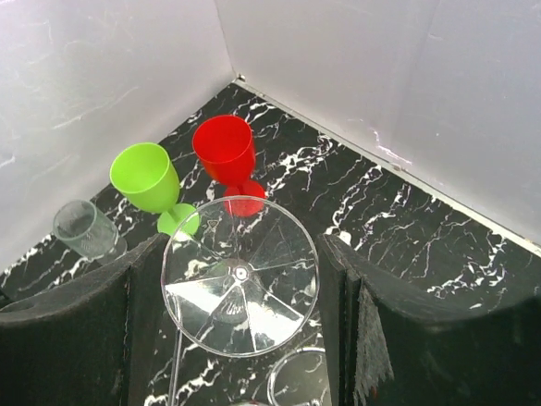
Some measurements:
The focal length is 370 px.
- the rack curl at (x=296, y=381)/pixel (x=268, y=255) farther from lens: the rack curl at (x=296, y=381)
- foreground pick, pixel (x=495, y=220) vs pixel (x=521, y=6): pixel (x=521, y=6)
- pixel (x=65, y=379) camera distance: 57 mm
